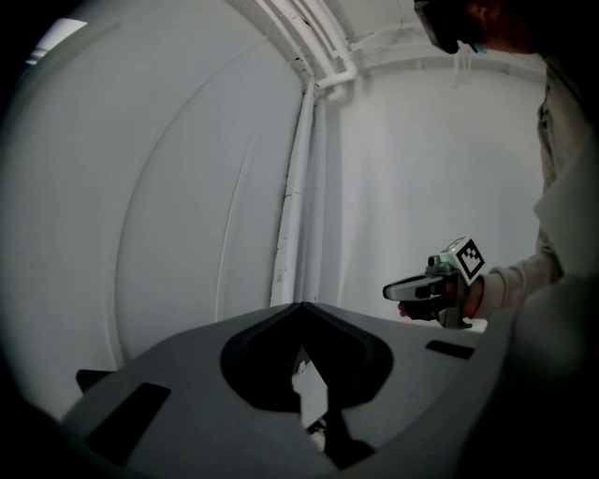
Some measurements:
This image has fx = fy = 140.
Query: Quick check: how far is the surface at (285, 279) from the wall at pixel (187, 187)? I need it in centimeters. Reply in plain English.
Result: The surface at (285, 279) and the wall at pixel (187, 187) are 45.0 cm apart.
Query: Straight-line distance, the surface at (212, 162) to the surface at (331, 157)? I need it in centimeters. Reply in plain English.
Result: The surface at (212, 162) and the surface at (331, 157) sit about 106.3 cm from each other.
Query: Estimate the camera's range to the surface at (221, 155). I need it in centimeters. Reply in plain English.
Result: From the lens, the surface at (221, 155) is about 39.1 cm away.
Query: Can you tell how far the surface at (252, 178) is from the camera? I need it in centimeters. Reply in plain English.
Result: In this image, the depth of the surface at (252, 178) is roughly 50.3 cm.
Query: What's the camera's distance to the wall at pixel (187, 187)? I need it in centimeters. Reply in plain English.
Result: The depth of the wall at pixel (187, 187) is 31.5 cm.
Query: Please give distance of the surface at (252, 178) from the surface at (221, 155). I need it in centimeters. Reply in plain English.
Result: A straight line from the surface at (252, 178) to the surface at (221, 155) would be 14.1 cm long.
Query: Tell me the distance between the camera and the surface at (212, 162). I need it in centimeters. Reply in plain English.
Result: As far as I can tell, the surface at (212, 162) is 37.1 cm from the camera.
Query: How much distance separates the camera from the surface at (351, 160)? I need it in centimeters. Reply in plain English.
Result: The range from the camera to the surface at (351, 160) is 105.0 cm.
